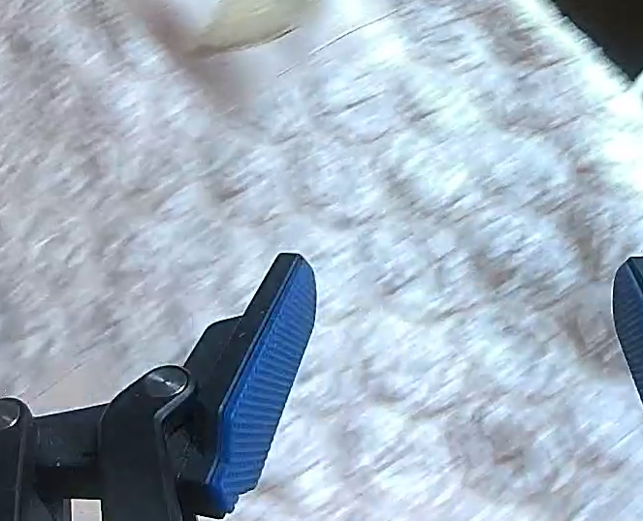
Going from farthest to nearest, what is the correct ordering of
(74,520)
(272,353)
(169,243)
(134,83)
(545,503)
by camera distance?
1. (134,83)
2. (169,243)
3. (74,520)
4. (545,503)
5. (272,353)

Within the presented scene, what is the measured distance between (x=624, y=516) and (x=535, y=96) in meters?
0.172

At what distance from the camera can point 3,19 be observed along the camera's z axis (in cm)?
28.7

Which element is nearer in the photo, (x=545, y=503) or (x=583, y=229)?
(x=545, y=503)

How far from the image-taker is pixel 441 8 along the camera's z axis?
0.859 feet

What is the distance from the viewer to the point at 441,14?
261mm

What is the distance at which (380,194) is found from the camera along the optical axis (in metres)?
0.231

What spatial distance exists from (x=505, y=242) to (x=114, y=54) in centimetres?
20.1

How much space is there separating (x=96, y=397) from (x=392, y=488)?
110mm

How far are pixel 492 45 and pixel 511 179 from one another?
71mm

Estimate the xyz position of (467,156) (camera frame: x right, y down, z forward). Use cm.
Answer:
(5.8, -4.1, 23.1)

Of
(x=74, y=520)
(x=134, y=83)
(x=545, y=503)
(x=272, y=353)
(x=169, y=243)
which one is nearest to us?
(x=272, y=353)

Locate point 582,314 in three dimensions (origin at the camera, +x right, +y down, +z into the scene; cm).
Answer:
(8.9, 2.1, 19.4)

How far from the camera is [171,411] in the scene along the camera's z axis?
80 millimetres

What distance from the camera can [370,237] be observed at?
0.741 ft

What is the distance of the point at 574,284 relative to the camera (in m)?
0.200

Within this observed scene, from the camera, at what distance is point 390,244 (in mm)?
224

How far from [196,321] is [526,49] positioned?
182 mm

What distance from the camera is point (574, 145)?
0.720 feet

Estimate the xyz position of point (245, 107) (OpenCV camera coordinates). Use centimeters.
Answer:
(-3.4, -6.5, 25.3)

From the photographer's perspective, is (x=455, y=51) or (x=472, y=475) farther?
(x=455, y=51)

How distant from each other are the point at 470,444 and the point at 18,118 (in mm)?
242

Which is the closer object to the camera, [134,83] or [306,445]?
[306,445]
